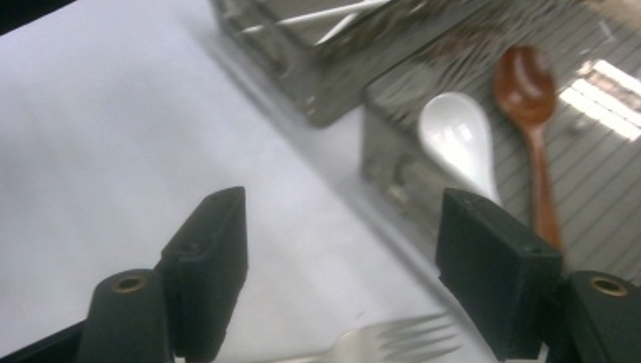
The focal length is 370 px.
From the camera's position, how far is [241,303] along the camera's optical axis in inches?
8.40

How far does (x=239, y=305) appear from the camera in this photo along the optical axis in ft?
0.70

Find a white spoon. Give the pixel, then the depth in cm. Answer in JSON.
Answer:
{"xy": [460, 142], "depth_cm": 23.2}

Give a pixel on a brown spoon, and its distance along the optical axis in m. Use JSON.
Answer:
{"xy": [530, 96], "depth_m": 0.243}

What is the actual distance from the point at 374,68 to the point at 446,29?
0.07 metres

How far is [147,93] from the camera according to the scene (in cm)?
29.5

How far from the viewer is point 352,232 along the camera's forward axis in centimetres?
22.9

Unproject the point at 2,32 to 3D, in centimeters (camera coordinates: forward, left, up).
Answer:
(34.6, 30.9, 14.5)

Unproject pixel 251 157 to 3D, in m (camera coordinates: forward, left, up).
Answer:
(0.261, 0.049, 0.017)

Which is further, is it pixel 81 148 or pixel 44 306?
pixel 81 148

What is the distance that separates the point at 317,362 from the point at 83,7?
0.39 m

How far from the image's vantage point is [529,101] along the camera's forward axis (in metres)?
0.24

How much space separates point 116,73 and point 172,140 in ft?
0.31

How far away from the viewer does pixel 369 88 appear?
190 mm

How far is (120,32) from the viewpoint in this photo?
330 millimetres

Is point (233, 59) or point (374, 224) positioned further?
point (233, 59)

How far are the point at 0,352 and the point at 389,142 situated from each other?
257mm

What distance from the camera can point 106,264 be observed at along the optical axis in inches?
9.04

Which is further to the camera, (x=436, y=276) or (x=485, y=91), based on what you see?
(x=485, y=91)
